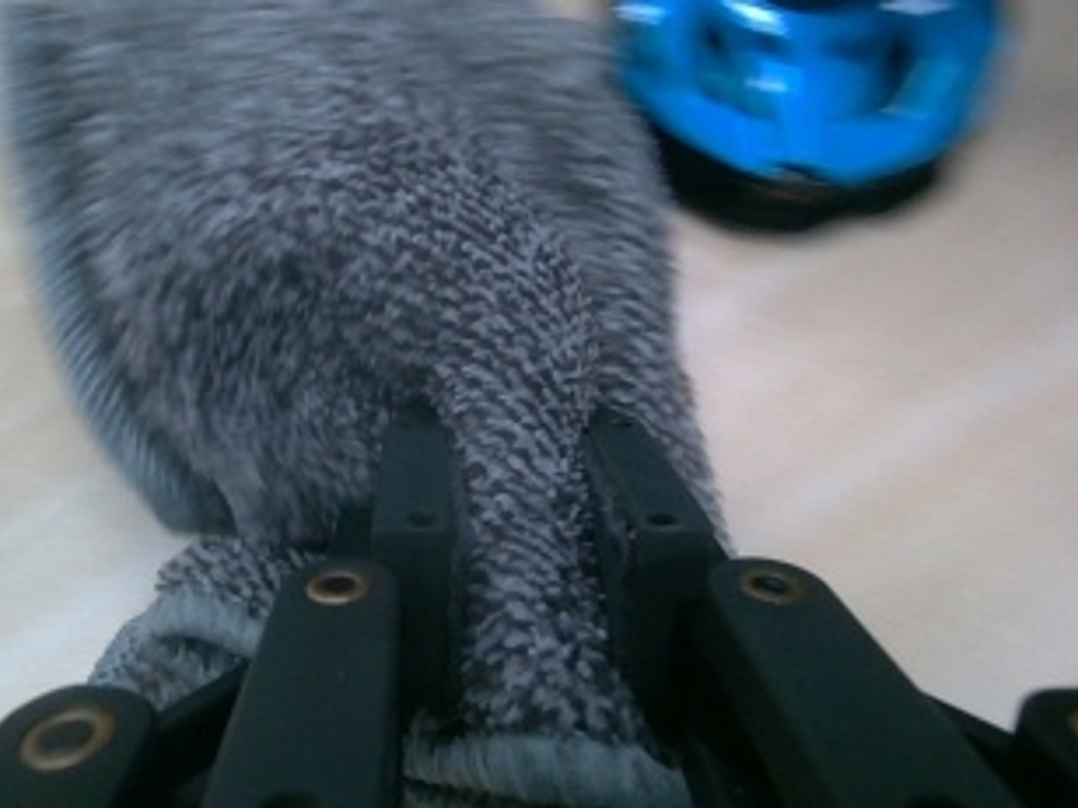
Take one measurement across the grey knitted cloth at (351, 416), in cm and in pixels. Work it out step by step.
Physical span ~ 7.8 cm
Opposite edges: (113, 455), (676, 365)
Span in pixels = sqrt((676 - 113)**2 + (455 - 365)**2) = 570 px
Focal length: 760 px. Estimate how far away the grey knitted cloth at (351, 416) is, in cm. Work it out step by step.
Distance = focal length * physical span / span in pixels = 760 * 7.8 / 570 = 10.4 cm
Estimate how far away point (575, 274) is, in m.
0.10
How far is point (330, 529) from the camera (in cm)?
9.2
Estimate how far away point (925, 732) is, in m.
0.05
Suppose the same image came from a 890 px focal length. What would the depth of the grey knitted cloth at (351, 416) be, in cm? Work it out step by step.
Distance = focal length * physical span / span in pixels = 890 * 7.8 / 570 = 12.2 cm
